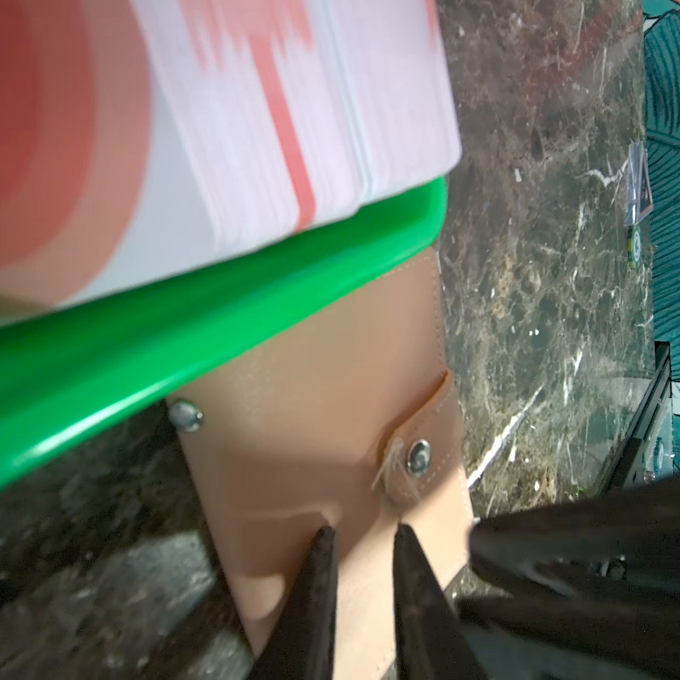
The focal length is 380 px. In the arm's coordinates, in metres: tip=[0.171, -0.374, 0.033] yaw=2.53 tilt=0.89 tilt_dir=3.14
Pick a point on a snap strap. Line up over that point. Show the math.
Snap strap: pixel (418, 457)
Spot straight below the gripper: (356, 543)
Gap right in the picture ≈ 0.020 m
Gap up in the picture ≈ 0.017 m
Picture right, in the arm's axes = (cos(yaw), sin(yaw)) = (cos(2.53), sin(2.53)) = (-0.819, 0.574)
Picture up, in the arm's axes = (-sin(yaw), cos(yaw)) = (-0.574, -0.819)
Move = gap right × picture right + gap up × picture up = 0.020 × (-0.819, 0.574) + 0.017 × (-0.574, -0.819) = (-0.026, -0.002) m
Goal = tip + move = (0.171, -0.374) + (-0.026, -0.002) = (0.145, -0.376) m
Distance to move = √((-0.026)² + (-0.002)²) = 0.026 m
Already lined up (within 0.02 m)? 0.026 ≥ 0.02, so no
